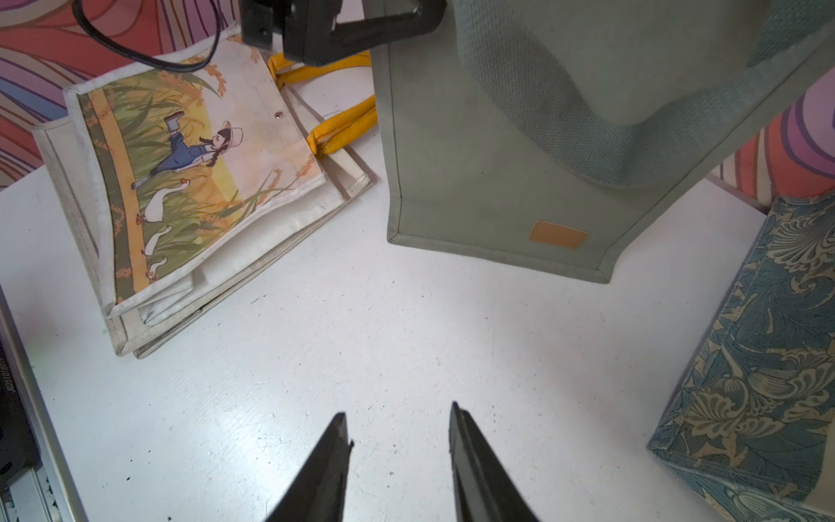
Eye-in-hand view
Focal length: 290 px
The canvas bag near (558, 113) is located 19.1cm from the end effector's fingertips.
